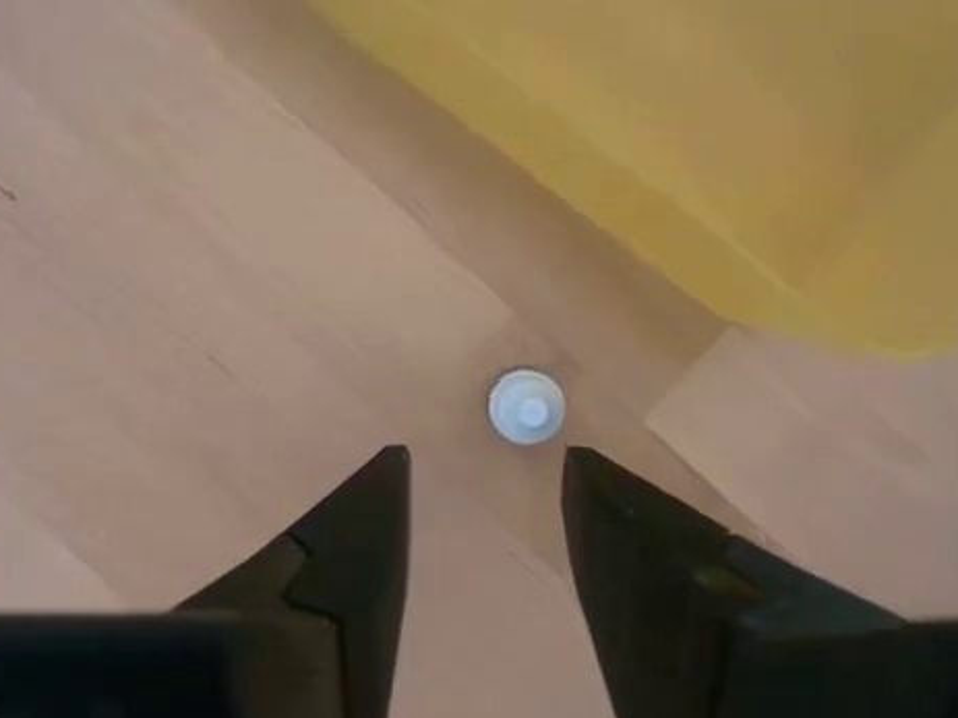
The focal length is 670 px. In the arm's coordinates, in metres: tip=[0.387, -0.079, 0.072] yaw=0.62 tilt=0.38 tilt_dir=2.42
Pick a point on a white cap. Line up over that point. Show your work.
White cap: at (528, 404)
Spot straight below the gripper: (500, 445)
Gap right in the image ≈ 0.007 m
Gap up in the image ≈ 0.012 m
Image right, in the arm's axes = (cos(yaw), sin(yaw)) = (cos(0.62), sin(0.62)) = (0.814, 0.581)
Image up, in the arm's axes = (-sin(yaw), cos(yaw)) = (-0.581, 0.814)
Move = gap right × image right + gap up × image up = 0.007 × (0.814, 0.581) + 0.012 × (-0.581, 0.814) = (-0.001, 0.014) m
Goal = tip + move = (0.387, -0.079) + (-0.001, 0.014) = (0.386, -0.065) m
Distance to move = √((-0.001)² + 0.014²) = 0.014 m
Lined up to begin with (within 0.02 m)? 0.014 < 0.02, so yes
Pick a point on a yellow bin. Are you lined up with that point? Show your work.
Yellow bin: at (828, 152)
Spot straight below the gripper: (500, 445)
Gap right in the image ≈ 0.090 m
Gap up in the image ≈ 0.082 m
Image right, in the arm's axes = (cos(yaw), sin(yaw)) = (cos(0.62), sin(0.62)) = (0.814, 0.581)
Image up, in the arm's axes = (-sin(yaw), cos(yaw)) = (-0.581, 0.814)
Move = gap right × image right + gap up × image up = 0.090 × (0.814, 0.581) + 0.082 × (-0.581, 0.814) = (0.026, 0.119) m
Goal = tip + move = (0.387, -0.079) + (0.026, 0.119) = (0.413, 0.040) m
Distance to move = √(0.026² + 0.119²) = 0.122 m
Lined up (within 0.02 m)? 0.122 ≥ 0.02, so no
